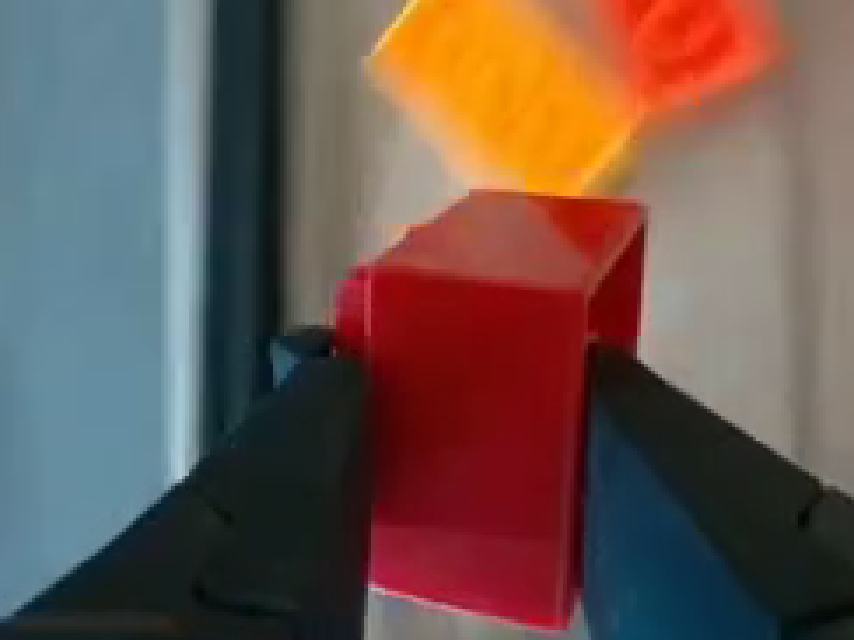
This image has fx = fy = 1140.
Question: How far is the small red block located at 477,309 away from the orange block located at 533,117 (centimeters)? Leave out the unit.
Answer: 17.6

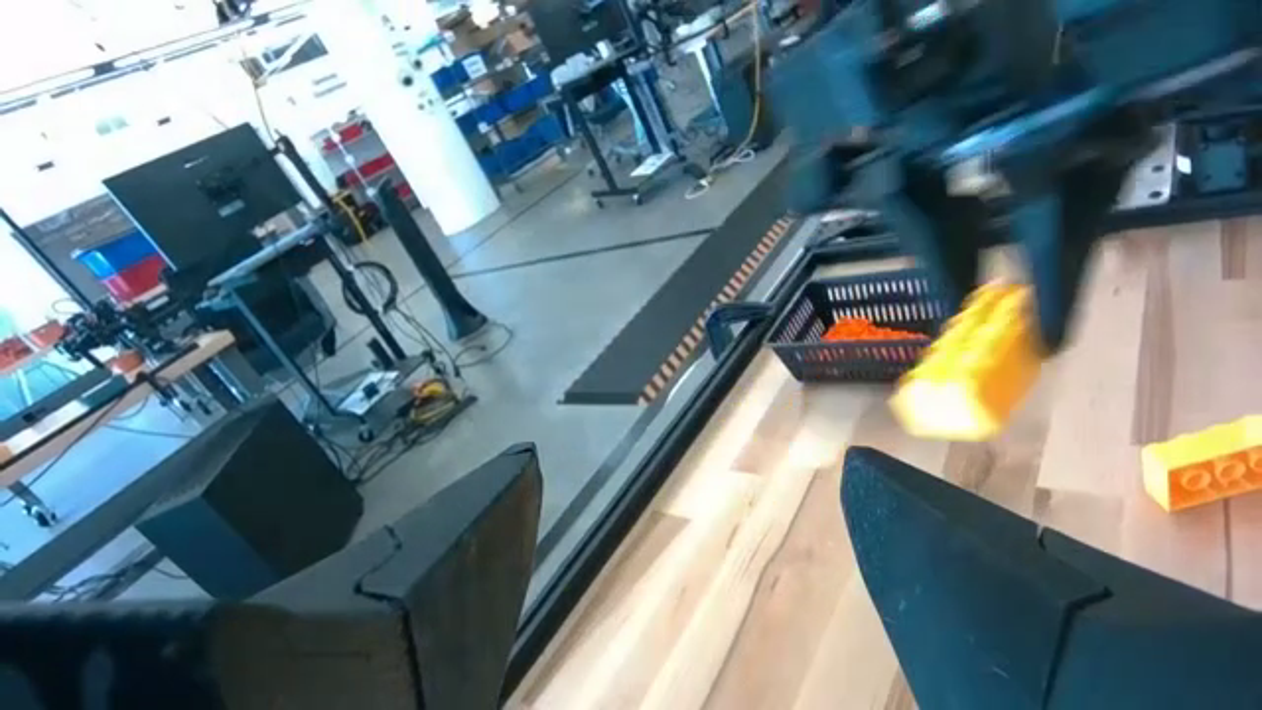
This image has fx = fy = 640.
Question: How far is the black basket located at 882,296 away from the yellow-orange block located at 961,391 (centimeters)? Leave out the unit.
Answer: 38.3

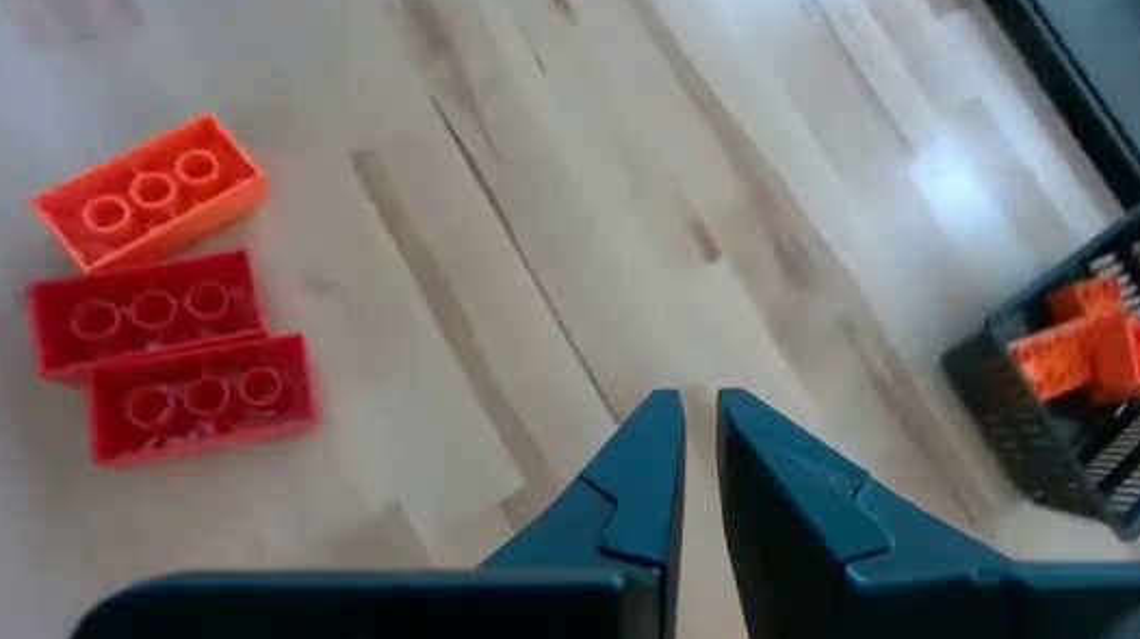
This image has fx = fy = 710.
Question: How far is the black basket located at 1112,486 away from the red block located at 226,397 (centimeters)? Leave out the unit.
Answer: 37.9

